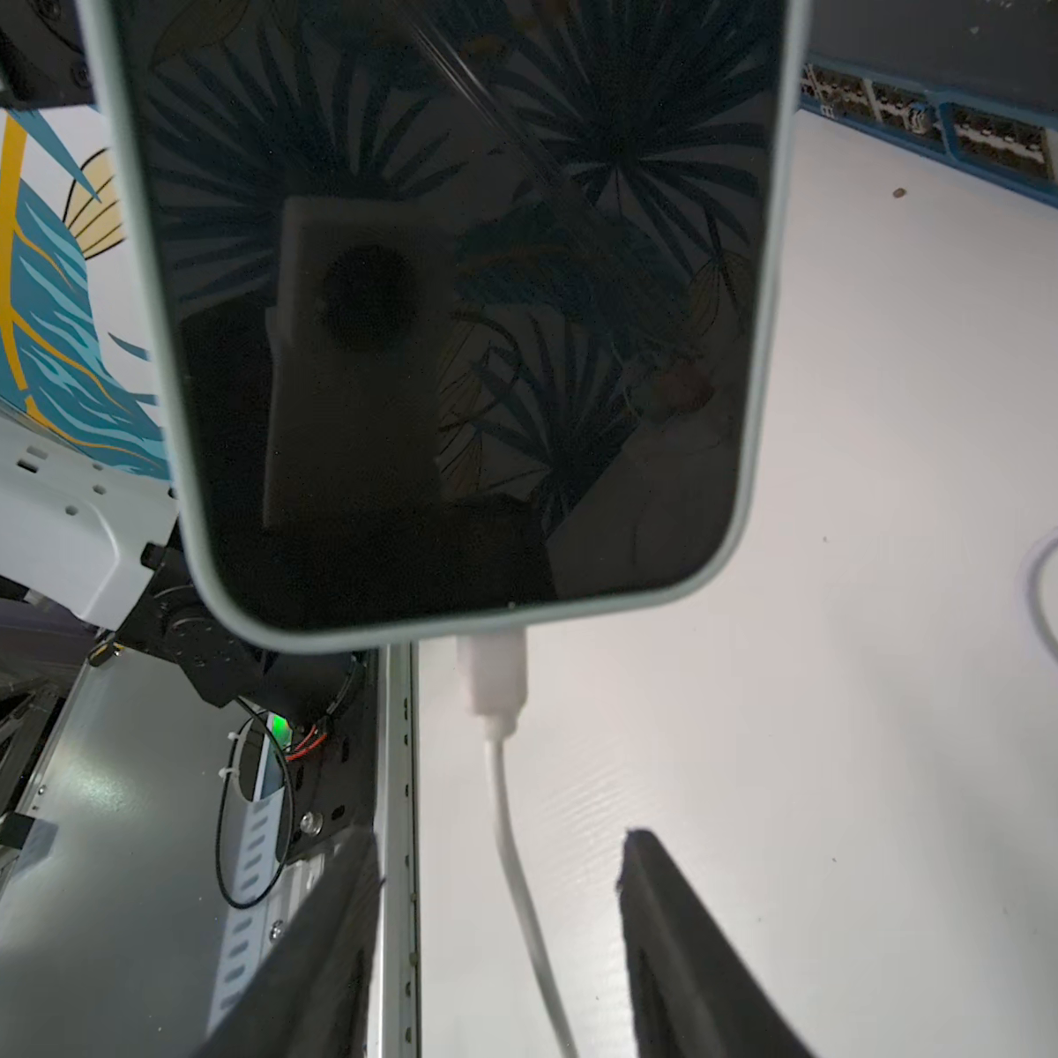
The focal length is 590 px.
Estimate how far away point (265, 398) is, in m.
0.07
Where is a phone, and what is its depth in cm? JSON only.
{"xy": [449, 207], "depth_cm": 6.5}
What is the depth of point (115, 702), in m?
0.66
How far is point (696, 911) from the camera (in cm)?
7.5
